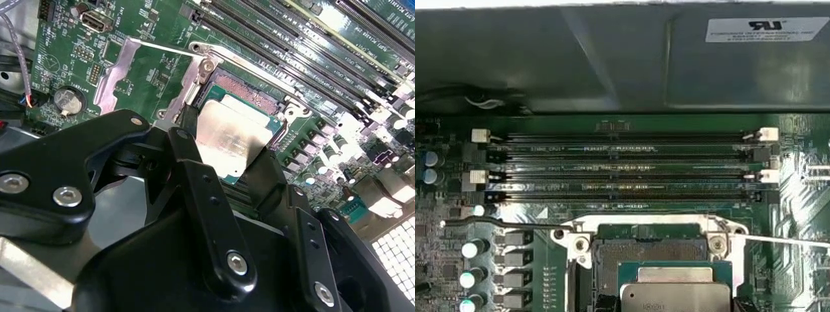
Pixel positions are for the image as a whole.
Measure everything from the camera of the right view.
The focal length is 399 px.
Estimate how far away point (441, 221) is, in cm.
20.9
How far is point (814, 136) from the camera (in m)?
0.210
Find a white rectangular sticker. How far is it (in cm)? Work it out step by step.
Location: (767, 30)
Edge pixels: (706, 31), (821, 28)
Apparent size = √((821 - 706)² + (31 - 28)²) = 115 px
True size ≈ 3.0 cm
Depth = focal length × true size / apparent size = 399 × 3.0 / 115 = 10.4 cm
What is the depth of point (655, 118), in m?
0.211
